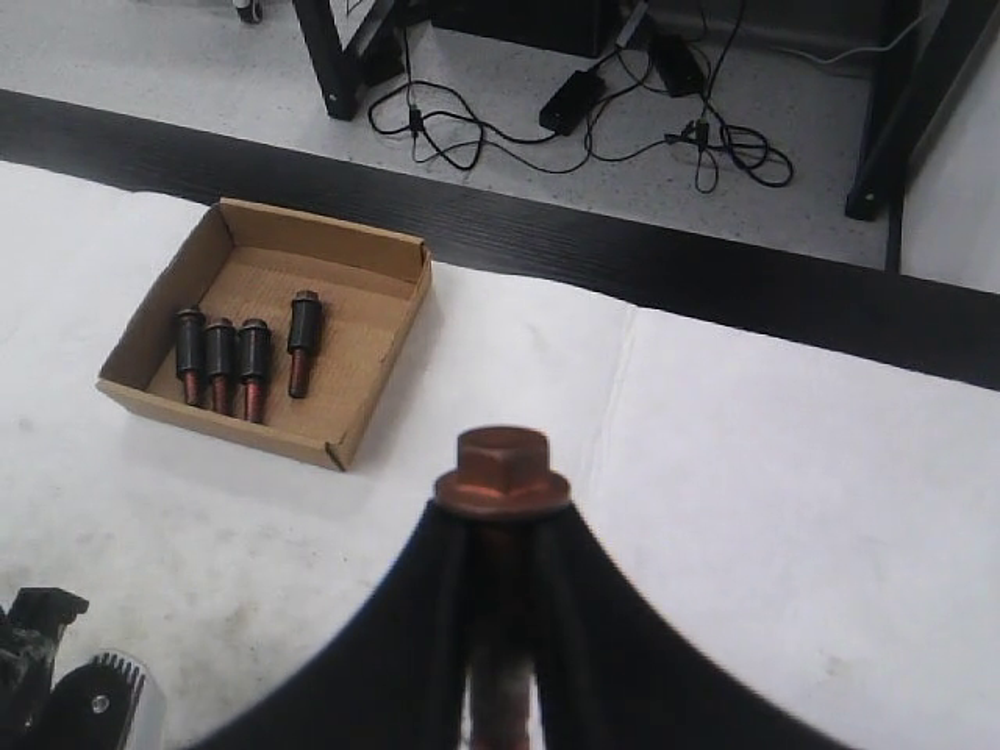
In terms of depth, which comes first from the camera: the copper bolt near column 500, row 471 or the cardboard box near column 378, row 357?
The copper bolt is nearer.
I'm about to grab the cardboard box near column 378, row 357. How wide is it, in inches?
Around 6.6 inches, I'd say.
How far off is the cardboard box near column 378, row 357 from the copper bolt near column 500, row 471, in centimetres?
Estimated: 40.1 centimetres.
